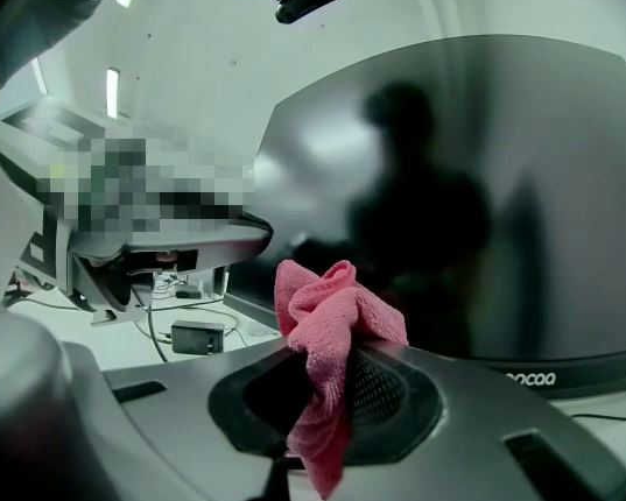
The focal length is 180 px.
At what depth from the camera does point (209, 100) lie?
222.9cm

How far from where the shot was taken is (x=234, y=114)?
255.9cm

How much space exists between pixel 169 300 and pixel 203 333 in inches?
15.70

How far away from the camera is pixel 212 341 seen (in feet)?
0.858

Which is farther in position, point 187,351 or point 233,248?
point 187,351

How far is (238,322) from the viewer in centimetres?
43.8

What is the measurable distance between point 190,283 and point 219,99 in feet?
10.406

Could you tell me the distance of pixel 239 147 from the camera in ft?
11.485

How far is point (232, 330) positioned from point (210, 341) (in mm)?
135

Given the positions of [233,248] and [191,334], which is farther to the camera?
[191,334]

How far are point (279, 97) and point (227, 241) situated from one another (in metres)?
3.143

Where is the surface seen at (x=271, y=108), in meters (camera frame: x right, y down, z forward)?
(-0.724, -2.318, 2.423)

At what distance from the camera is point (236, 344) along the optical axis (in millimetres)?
335

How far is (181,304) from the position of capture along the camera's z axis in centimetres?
49.5

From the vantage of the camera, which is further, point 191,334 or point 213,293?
point 213,293

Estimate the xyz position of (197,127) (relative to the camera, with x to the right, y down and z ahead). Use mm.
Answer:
(-2392, -2483, 2849)

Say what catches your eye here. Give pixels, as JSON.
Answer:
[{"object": "monitor", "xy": [501, 207]}, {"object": "pink cloth", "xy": [328, 336]}]

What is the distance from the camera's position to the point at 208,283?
0.648 metres
